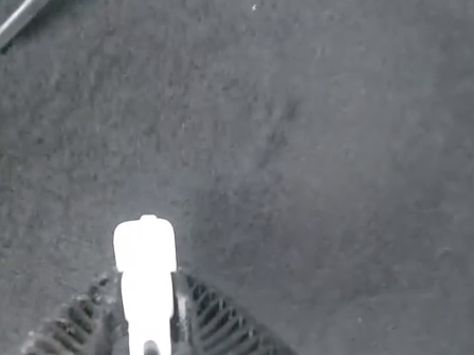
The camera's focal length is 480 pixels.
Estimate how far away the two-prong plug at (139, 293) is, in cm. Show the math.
Physical size ≈ 1.3 cm
Edges: (122, 296), (172, 290)
Size in the image = √((172 − 122)² + (296 − 290)²) = 50 px
Distance from the camera = focal length × physical size / size in the image = 480 × 1.3 / 50 = 12.5 cm
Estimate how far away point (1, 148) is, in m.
0.143
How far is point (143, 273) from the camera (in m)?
0.121
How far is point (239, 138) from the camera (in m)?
0.148
